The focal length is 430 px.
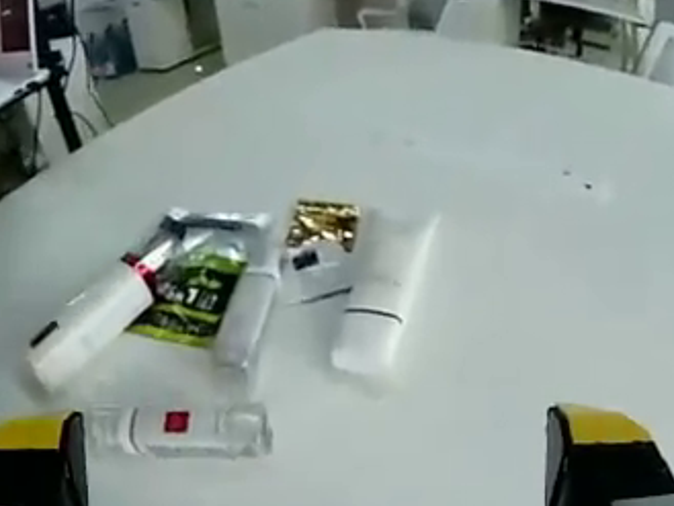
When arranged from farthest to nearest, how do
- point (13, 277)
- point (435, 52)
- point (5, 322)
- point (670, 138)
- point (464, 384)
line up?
point (435, 52) → point (670, 138) → point (13, 277) → point (5, 322) → point (464, 384)

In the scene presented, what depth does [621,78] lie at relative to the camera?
0.738 meters

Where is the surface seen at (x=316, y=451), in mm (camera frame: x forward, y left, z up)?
(246, 11, -122)

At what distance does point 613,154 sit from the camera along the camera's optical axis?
49.2cm

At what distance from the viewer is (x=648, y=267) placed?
0.336 meters

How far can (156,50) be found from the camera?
323.3 centimetres

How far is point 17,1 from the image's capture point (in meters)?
0.487

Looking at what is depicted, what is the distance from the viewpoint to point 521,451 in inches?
9.17

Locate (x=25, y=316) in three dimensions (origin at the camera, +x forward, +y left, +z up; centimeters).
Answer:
(33.6, 29.6, -6.6)

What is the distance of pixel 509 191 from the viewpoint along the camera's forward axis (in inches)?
17.28

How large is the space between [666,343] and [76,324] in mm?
461

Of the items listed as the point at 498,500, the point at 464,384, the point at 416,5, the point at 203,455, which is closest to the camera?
the point at 498,500

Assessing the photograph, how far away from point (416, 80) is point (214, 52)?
3521 millimetres

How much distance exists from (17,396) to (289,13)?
2.684 metres

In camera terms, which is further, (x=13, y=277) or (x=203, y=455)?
(x=13, y=277)

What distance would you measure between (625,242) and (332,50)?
0.756 meters

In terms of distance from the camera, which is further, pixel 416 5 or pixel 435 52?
pixel 416 5

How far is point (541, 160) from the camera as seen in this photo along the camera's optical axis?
1.586 ft

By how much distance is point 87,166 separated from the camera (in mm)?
559

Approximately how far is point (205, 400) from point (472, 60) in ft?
2.647

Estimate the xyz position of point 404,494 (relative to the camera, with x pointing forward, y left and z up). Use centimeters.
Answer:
(22.2, -4.0, -14.0)

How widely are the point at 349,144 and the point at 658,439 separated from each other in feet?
1.532
